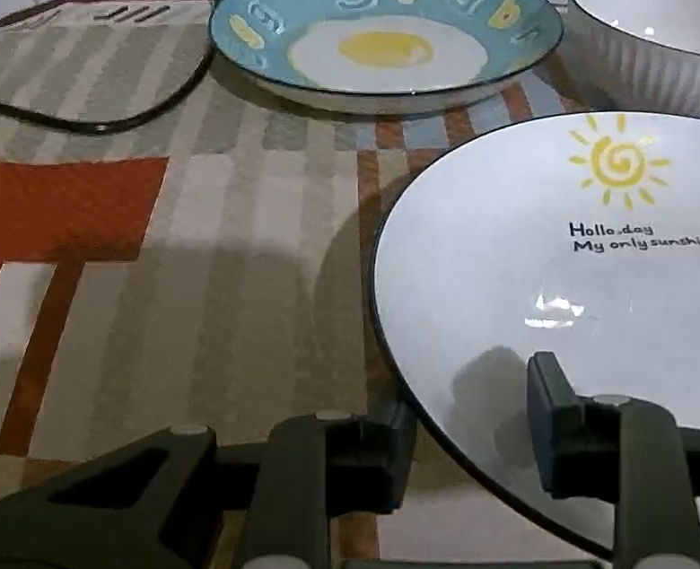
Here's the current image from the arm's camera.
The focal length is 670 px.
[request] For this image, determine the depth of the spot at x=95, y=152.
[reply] approx. 31.5cm
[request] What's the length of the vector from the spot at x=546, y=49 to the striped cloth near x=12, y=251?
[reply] approx. 27.5cm
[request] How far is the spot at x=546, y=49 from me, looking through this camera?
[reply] approx. 31.9cm
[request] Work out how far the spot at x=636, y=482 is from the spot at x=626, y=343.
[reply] approx. 12.1cm
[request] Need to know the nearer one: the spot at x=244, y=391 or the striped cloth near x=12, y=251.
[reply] the spot at x=244, y=391
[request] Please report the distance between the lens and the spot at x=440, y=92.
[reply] approx. 30.3cm
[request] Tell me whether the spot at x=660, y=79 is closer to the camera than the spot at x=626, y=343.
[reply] no
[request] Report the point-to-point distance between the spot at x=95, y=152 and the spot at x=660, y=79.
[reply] approx. 27.7cm
